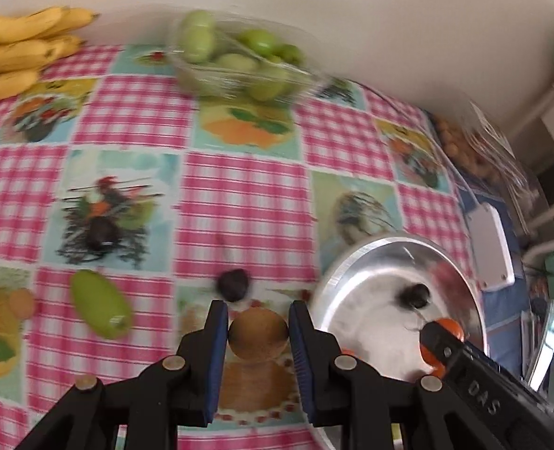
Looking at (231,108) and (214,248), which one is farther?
(231,108)

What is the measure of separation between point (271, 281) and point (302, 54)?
1.006ft

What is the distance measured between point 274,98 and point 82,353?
32.0 centimetres

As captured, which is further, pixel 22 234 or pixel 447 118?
pixel 447 118

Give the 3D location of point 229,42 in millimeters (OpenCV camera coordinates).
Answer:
(-49, -205, 272)

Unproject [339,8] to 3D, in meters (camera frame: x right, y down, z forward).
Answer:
(0.095, -0.306, 0.315)

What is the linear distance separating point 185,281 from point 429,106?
1.682 feet

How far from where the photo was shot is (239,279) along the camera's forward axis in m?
0.21

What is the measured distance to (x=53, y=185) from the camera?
0.21m

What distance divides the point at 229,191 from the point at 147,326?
138mm

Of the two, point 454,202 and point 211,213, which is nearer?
point 211,213

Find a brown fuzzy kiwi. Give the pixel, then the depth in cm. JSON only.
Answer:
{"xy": [258, 331], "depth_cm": 11.6}

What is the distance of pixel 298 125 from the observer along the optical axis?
0.33m

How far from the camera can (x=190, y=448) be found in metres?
0.16

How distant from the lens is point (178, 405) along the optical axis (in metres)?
0.06

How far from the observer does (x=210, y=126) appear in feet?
0.93

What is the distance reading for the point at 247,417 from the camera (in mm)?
183

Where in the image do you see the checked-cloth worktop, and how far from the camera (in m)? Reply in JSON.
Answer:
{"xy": [116, 176], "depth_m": 0.232}

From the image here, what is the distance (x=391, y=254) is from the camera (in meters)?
0.27
